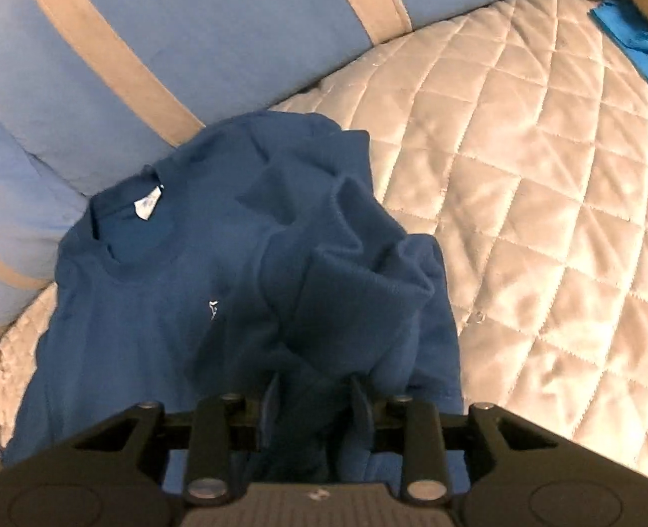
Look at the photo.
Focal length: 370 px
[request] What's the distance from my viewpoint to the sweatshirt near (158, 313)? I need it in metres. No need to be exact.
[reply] 0.31
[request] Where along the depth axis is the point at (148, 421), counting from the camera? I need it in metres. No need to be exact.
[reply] 0.08
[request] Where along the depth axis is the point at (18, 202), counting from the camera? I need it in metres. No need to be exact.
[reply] 0.35
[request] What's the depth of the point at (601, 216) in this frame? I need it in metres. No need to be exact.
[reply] 0.18
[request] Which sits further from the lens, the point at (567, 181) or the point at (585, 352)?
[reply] point at (567, 181)
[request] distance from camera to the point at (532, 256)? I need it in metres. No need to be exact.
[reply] 0.19
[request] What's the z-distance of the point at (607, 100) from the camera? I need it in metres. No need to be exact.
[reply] 0.19
